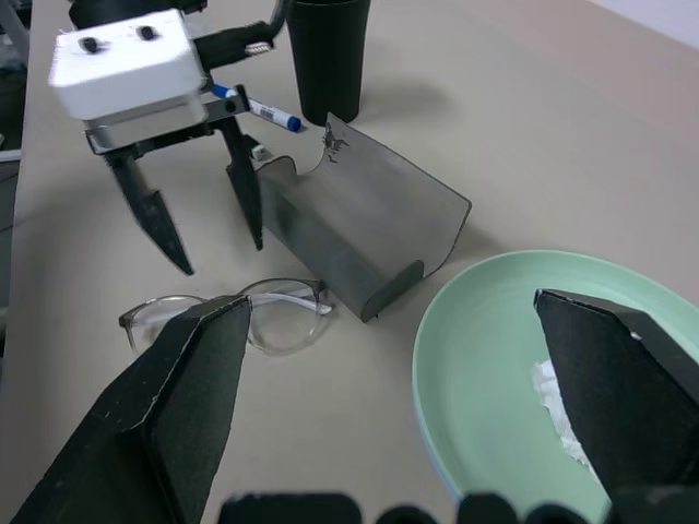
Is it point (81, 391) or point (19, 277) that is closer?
point (81, 391)

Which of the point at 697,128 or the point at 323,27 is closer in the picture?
the point at 323,27

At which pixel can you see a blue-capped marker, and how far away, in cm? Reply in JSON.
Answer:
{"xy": [262, 110], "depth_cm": 41.4}

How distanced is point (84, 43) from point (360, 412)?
8.27 inches

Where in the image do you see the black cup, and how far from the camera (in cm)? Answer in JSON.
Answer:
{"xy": [329, 56], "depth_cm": 34.8}

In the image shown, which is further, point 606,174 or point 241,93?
point 606,174

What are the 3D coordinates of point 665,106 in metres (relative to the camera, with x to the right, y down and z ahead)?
(0.325, -0.158, 0.431)

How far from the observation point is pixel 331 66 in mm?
355

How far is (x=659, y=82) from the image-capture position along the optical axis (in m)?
0.460

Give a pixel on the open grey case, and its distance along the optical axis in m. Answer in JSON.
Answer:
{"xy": [356, 235], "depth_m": 0.318}

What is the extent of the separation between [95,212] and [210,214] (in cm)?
9.6

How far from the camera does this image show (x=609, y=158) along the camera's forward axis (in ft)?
1.245

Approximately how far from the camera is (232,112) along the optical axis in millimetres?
217

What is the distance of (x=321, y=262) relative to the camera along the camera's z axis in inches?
11.33

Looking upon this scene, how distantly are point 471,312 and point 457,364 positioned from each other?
0.036 meters

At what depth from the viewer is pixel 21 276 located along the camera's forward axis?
308 mm

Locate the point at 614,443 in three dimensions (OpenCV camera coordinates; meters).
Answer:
(0.047, 0.032, 0.074)

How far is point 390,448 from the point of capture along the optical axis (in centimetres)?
22.9

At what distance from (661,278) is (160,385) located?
0.338 meters

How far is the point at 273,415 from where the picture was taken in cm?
24.1
